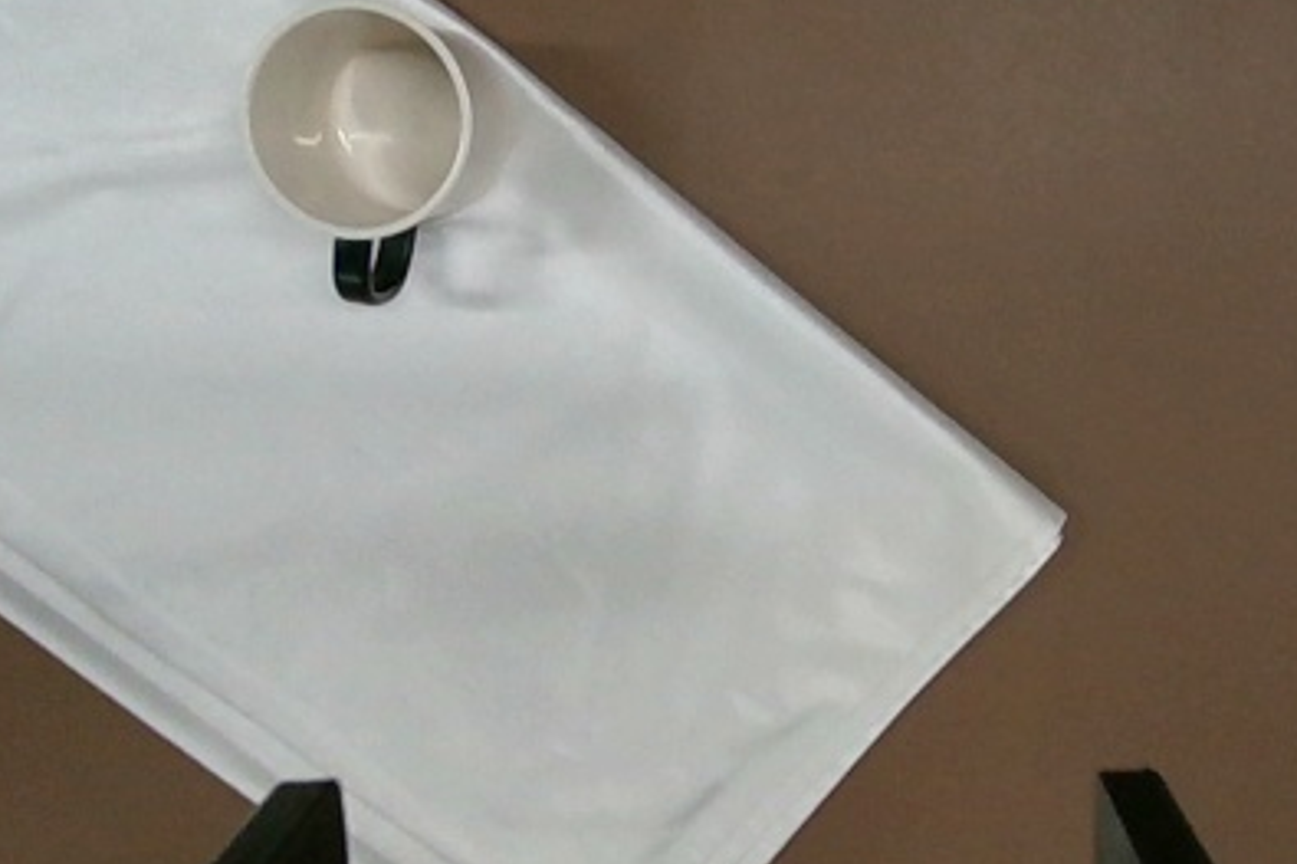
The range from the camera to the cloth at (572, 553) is 61 cm.
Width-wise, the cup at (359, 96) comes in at 10 cm.
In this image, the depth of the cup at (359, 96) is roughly 59 cm.
